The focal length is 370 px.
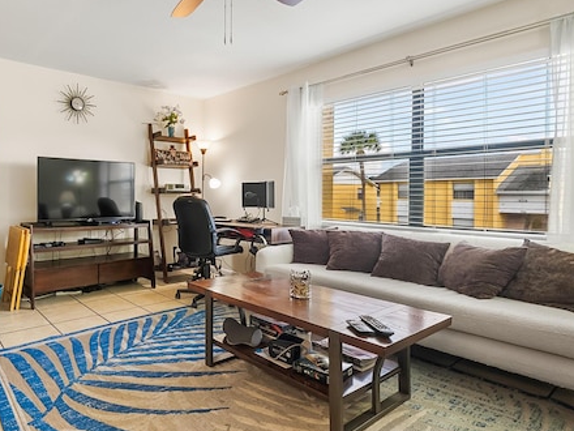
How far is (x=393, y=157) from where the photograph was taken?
351 cm

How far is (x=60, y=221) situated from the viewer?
3.71m

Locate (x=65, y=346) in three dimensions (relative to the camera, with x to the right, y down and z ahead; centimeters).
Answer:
(-151, 89, 244)

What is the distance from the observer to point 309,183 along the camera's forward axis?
155 inches

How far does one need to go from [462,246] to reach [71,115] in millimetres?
4141

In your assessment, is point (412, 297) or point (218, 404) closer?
point (218, 404)

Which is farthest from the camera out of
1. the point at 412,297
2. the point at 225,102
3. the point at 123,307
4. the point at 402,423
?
the point at 225,102

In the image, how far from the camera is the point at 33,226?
11.1 feet

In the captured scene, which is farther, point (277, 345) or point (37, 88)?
point (37, 88)

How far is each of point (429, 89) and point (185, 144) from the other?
321 centimetres

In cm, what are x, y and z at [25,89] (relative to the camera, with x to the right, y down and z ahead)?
(-278, -134, 371)

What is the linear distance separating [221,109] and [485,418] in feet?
14.6

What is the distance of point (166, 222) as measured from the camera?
467cm

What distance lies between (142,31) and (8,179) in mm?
2142

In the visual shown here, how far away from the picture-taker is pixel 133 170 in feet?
14.0

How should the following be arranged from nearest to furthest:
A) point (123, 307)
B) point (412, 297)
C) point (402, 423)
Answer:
point (402, 423), point (412, 297), point (123, 307)

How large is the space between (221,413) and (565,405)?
1717 mm

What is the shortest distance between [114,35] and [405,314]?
3153 mm

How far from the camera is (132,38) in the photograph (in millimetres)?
3161

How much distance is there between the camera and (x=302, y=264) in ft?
11.0

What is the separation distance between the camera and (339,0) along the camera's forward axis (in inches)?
105

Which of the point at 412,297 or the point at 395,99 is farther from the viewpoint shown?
the point at 395,99

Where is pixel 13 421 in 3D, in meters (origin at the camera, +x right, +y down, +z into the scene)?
(-1.25, 0.94, 1.62)
